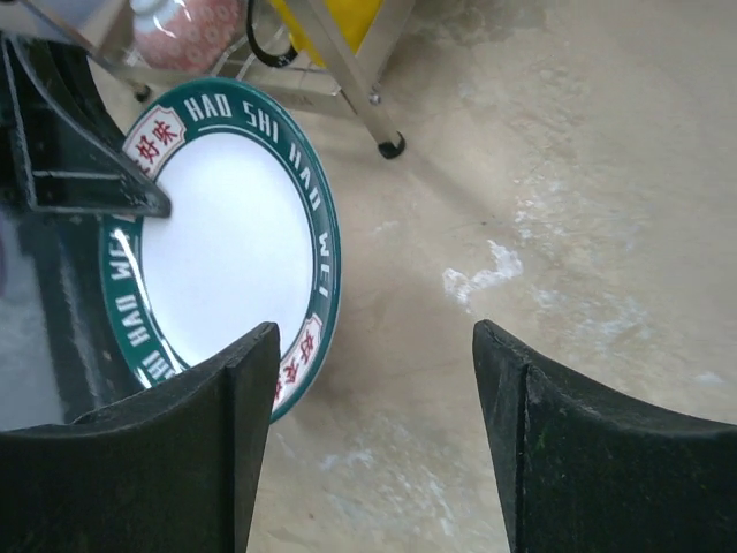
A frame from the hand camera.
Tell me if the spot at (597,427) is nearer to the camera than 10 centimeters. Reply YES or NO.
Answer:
YES
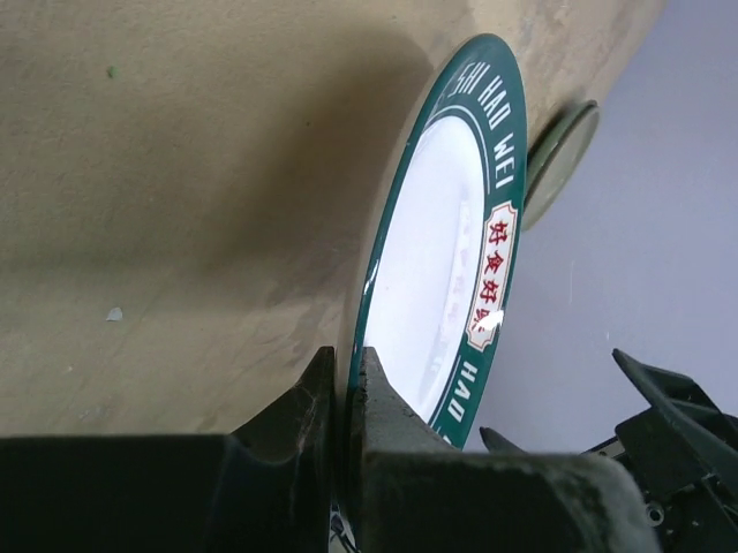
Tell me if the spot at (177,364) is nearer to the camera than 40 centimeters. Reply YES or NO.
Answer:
YES
